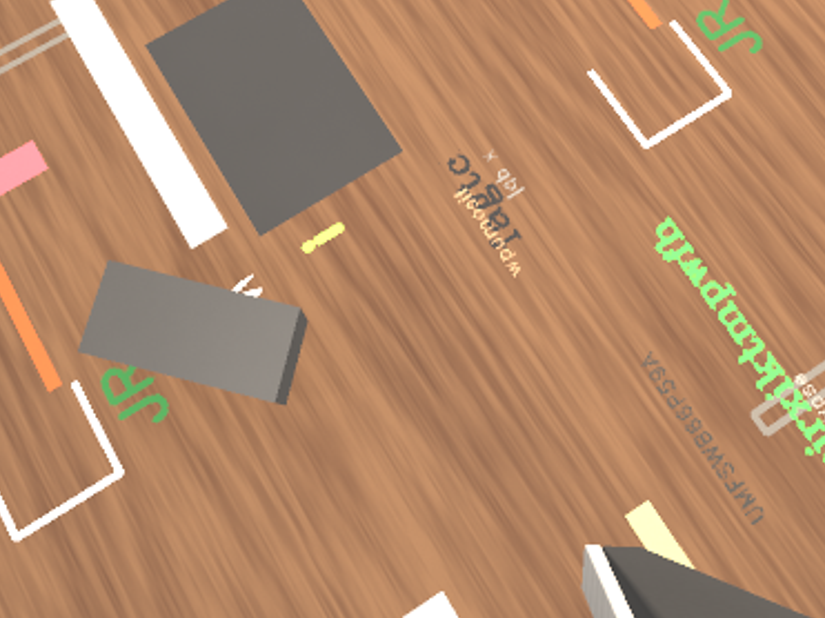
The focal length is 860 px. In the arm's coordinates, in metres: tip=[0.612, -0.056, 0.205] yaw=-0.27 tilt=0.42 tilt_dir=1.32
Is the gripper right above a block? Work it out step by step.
Block: pixel (194, 332)
Going straight down, the gripper lands at: (326, 491)
Offset right in the image ≈ -0.032 m
Offset up in the image ≈ 0.037 m
Image right, in the arm's axes = (cos(yaw), sin(yaw)) = (cos(-0.27), sin(-0.27)) = (0.964, -0.267)
Image up, in the arm's axes = (-sin(yaw), cos(yaw)) = (0.267, 0.964)
Move = offset right × image right + offset up × image up = -0.032 × (0.964, -0.267) + 0.037 × (0.267, 0.964) = (-0.021, 0.044) m
Goal = tip + move = (0.612, -0.056) + (-0.021, 0.044) = (0.591, -0.012) m
Distance to move = √((-0.021)² + 0.044²) = 0.049 m
Lined up (within 0.02 m)? 0.049 ≥ 0.02, so no
